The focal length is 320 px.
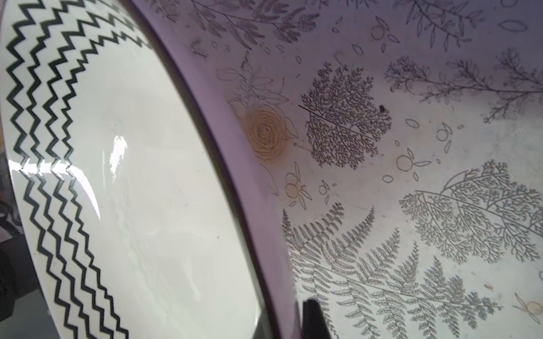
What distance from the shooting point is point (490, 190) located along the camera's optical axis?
0.537 feet

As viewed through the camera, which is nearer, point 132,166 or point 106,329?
point 132,166

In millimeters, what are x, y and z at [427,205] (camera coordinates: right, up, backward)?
(92, -19, -183)

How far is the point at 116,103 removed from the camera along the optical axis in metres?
0.158

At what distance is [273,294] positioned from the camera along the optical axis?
66mm

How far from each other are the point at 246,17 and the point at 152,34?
0.534ft

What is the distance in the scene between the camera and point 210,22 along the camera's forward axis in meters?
0.235

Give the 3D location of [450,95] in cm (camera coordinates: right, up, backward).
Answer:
(9.5, 3.7, -16.2)

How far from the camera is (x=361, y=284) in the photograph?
8.70 inches

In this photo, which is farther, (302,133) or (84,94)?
(302,133)

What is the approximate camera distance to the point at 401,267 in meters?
0.202

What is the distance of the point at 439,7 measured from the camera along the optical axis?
6.04 inches

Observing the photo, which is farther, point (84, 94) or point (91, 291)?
point (91, 291)

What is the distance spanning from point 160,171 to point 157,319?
84mm

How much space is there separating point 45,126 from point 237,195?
16.8cm

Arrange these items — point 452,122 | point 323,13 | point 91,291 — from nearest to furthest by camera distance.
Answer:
point 452,122
point 323,13
point 91,291

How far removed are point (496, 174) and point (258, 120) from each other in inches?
5.93

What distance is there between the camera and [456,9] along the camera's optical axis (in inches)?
5.90

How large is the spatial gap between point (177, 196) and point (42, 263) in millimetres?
116

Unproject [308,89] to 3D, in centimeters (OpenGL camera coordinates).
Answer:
(2.5, 5.0, -20.6)

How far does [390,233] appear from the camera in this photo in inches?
7.89

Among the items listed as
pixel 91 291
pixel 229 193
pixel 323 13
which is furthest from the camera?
pixel 91 291

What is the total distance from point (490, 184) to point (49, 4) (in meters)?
0.215
